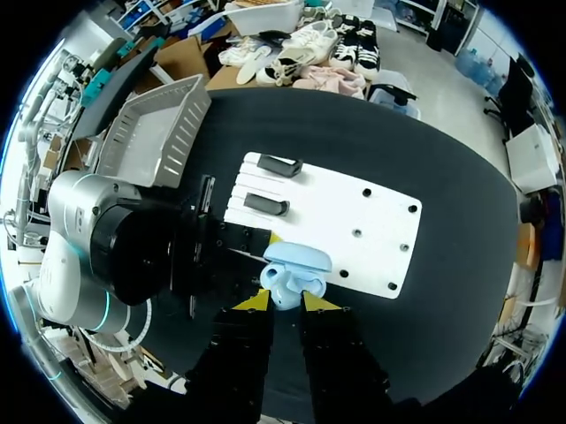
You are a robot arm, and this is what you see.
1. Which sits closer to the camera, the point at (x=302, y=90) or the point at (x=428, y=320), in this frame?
the point at (x=428, y=320)
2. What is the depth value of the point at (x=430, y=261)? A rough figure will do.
24 centimeters
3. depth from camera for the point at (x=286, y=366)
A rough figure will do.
26 centimeters
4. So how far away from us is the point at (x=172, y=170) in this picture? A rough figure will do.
29 centimeters
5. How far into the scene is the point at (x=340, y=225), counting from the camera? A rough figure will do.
26 centimeters
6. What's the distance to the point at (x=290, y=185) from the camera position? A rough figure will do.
28 centimeters
